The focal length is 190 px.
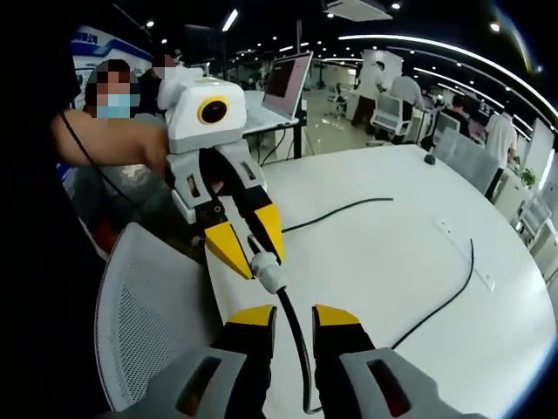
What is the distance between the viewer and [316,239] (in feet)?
1.254

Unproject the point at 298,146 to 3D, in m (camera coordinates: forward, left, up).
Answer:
(0.745, -0.051, 0.299)

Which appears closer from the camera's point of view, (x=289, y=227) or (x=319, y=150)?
(x=289, y=227)

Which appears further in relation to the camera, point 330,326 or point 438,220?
point 438,220

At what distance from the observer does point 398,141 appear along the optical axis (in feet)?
7.860

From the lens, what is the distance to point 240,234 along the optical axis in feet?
1.287

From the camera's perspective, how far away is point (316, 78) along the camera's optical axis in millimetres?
4348

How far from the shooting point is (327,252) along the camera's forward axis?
0.357m

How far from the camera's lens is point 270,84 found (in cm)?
62.2

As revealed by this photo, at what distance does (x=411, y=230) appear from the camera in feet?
1.287

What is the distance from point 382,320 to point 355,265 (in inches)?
4.79

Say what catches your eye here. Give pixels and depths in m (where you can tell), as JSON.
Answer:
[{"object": "monitor", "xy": [288, 78], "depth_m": 0.502}, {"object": "grey mesh chair", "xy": [149, 323]}]

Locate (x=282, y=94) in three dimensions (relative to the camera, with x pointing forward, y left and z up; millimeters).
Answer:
(544, 13, 425)

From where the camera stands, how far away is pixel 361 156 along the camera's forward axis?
68.0cm

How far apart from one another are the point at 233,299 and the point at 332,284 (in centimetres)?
17.7

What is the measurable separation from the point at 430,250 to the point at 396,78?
3.158 m

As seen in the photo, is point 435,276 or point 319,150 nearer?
point 435,276

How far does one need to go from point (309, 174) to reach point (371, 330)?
46.6 centimetres
